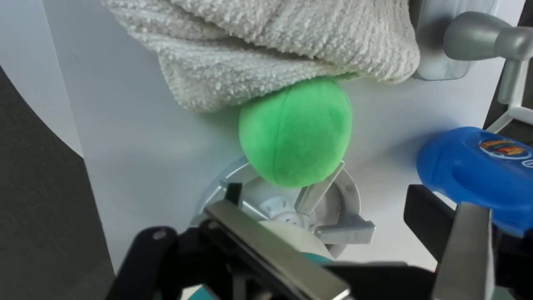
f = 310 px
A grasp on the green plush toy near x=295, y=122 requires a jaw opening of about 6 cm.
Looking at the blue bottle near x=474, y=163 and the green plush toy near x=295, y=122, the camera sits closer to the green plush toy.
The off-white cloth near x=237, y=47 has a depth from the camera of 14 cm.
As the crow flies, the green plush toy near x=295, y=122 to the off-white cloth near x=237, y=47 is 4 cm.
